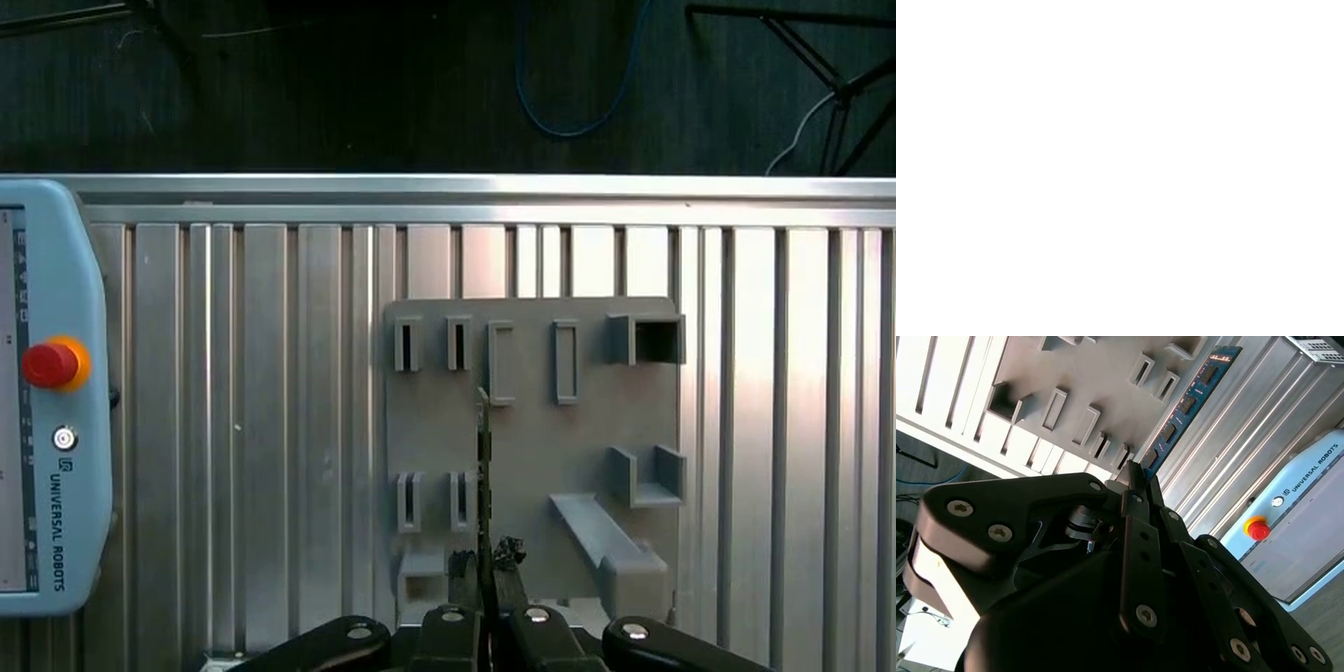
What's the camera depth reading for point (1204, 437)? (Unit: m)
Estimated at 0.393 meters.
What's the camera depth reading for point (925, 378)? (Unit: m)
Estimated at 0.352 meters.
What's the camera depth reading for point (1010, 552)? (Unit: m)
Estimated at 0.073 meters.
What's the camera depth reading for point (984, 547)? (Unit: m)
Estimated at 0.071 meters.
